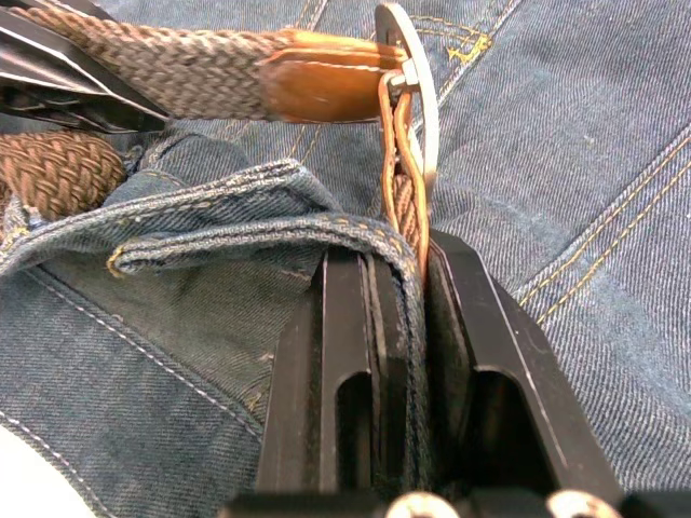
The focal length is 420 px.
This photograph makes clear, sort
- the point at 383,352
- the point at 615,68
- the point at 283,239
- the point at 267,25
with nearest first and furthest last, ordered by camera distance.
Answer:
the point at 383,352, the point at 283,239, the point at 615,68, the point at 267,25

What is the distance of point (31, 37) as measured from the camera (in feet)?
0.362

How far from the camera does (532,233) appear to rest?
0.123m

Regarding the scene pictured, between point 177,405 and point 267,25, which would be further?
point 267,25

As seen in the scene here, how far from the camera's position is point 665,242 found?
0.390 feet

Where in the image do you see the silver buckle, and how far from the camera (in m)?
[416, 87], 0.093 m

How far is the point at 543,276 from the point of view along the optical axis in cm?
11.5

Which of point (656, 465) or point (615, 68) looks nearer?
point (656, 465)

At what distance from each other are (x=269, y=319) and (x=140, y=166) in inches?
2.57

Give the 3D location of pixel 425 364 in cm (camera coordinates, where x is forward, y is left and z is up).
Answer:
(7.0, -1.3, -1.8)

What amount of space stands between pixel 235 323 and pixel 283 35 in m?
0.074

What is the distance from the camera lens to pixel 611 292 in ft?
0.368

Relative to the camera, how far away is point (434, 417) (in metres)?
0.069

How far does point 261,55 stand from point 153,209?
0.045 metres

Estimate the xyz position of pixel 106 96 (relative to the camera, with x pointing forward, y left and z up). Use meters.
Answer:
(0.114, 0.065, 0.044)

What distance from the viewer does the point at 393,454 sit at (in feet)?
0.207

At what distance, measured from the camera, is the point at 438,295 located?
0.069 metres

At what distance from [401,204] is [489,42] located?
11.8 cm
